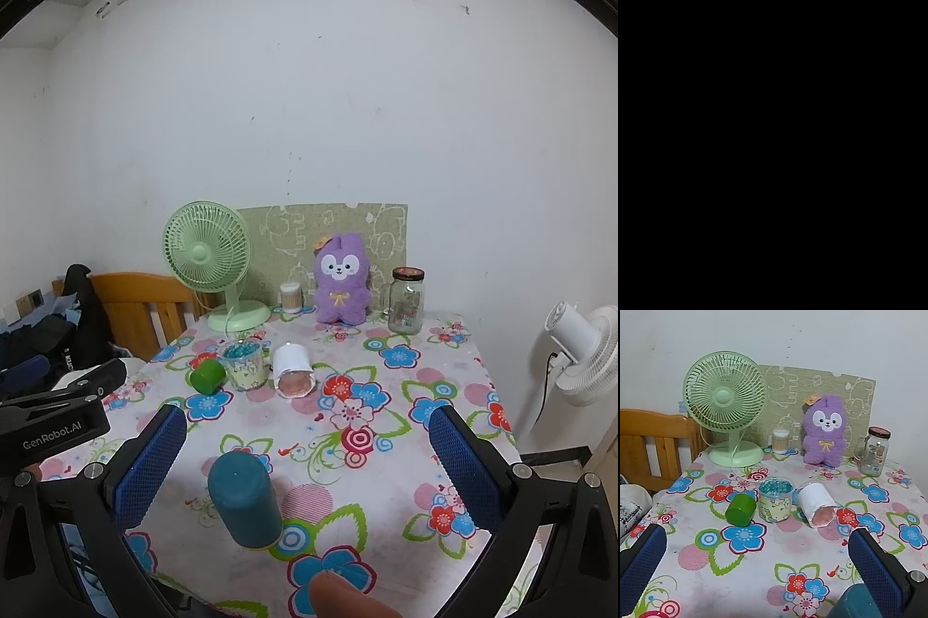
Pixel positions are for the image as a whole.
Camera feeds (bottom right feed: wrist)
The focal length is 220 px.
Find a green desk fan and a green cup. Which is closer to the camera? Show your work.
Green desk fan: at (726, 409), depth ≈ 53.5 cm
Green cup: at (741, 509), depth ≈ 40.5 cm
Depths: 40.5 < 53.5
Closer to the camera: green cup
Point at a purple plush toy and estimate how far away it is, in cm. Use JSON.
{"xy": [824, 430], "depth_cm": 63.8}
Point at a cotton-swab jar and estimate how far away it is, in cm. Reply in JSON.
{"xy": [780, 440], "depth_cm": 72.7}
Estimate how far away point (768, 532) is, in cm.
41.4
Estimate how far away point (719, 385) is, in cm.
50.9
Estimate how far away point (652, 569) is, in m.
0.087
